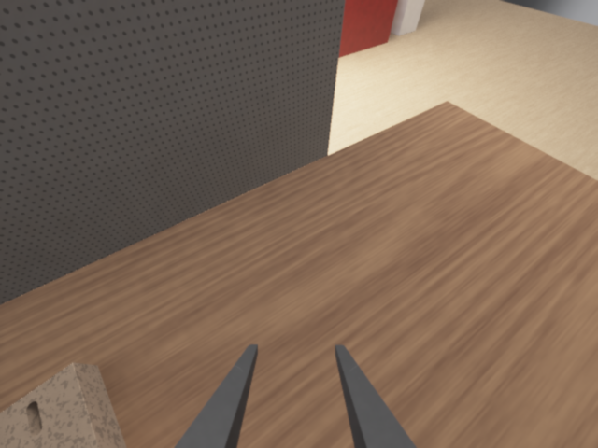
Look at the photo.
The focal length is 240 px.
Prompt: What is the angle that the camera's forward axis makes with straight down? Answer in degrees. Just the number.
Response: 34

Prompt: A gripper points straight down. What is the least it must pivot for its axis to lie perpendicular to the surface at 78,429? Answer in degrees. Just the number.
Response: 0

